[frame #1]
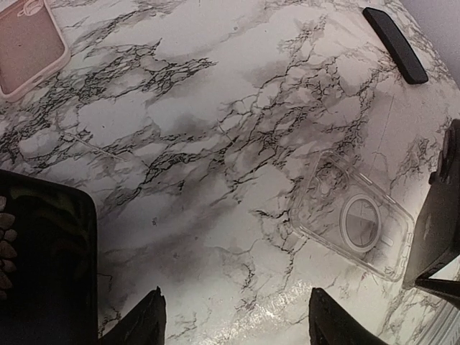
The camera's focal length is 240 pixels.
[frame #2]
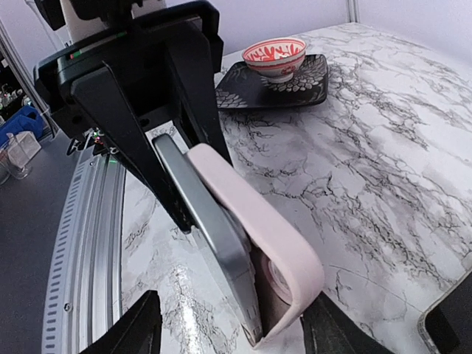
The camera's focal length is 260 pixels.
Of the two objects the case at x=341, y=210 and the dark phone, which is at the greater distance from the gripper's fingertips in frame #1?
dark phone
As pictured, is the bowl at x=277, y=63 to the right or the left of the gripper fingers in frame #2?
right
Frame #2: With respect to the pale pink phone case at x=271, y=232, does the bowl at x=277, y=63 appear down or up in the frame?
up
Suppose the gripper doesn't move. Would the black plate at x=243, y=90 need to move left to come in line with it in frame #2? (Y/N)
Y
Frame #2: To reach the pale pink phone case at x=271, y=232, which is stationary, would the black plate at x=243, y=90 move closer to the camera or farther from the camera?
closer
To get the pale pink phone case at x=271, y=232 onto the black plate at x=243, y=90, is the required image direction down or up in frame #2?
up
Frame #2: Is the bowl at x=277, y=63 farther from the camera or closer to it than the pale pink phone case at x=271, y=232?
farther
